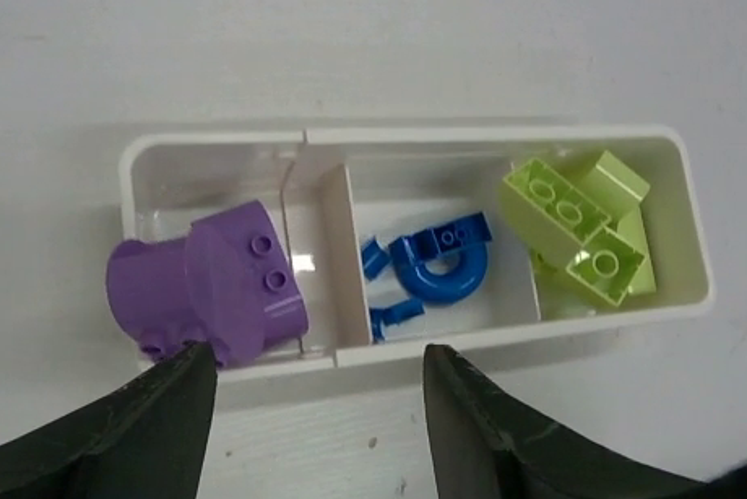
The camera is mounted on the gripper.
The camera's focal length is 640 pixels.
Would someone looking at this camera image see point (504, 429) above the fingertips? No.
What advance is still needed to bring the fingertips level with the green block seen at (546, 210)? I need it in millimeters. Approximately 133 millimeters.
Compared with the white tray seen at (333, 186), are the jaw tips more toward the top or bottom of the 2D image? Bottom.
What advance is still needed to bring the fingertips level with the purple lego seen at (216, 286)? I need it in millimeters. Approximately 62 millimeters.
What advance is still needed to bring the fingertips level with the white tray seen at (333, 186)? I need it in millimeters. Approximately 145 millimeters.
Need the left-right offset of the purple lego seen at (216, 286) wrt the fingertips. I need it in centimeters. Left 4.2 centimeters.
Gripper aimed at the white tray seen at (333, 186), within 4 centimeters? No.
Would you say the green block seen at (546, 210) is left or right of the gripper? Right.
